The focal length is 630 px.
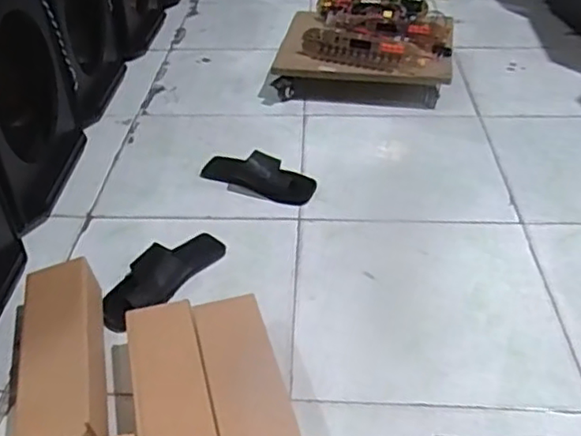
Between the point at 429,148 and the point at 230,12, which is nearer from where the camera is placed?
the point at 429,148

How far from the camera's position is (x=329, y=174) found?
1255 mm

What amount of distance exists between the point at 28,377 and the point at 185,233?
401mm

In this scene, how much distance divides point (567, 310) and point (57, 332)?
74.1cm

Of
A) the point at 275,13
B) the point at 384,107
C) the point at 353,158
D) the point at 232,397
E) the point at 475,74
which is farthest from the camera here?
the point at 275,13

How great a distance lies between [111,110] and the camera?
4.811ft

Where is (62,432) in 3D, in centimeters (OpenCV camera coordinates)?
(-26.2, 24.7, 70.7)

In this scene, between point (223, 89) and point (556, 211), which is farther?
point (223, 89)

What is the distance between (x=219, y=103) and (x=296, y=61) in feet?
0.675

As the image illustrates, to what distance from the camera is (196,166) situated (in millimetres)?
1270

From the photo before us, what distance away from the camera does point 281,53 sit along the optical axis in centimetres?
153.5

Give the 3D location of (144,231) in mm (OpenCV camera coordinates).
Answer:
(-264, 23, 1119)

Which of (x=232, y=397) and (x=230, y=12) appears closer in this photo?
(x=232, y=397)

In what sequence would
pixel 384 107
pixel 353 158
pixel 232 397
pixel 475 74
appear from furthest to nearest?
pixel 475 74 > pixel 384 107 > pixel 353 158 > pixel 232 397

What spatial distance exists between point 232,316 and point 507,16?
143.6 cm

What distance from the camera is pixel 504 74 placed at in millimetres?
1584

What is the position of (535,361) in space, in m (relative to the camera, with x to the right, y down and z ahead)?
(0.341, 0.199, 0.879)

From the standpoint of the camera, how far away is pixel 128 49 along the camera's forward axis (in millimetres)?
1636

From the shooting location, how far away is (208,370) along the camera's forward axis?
768 millimetres

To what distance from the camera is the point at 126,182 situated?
48.67 inches

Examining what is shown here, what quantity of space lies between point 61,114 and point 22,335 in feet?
1.774

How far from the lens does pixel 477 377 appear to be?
0.860 m

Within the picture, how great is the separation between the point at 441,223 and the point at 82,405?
68.0 centimetres
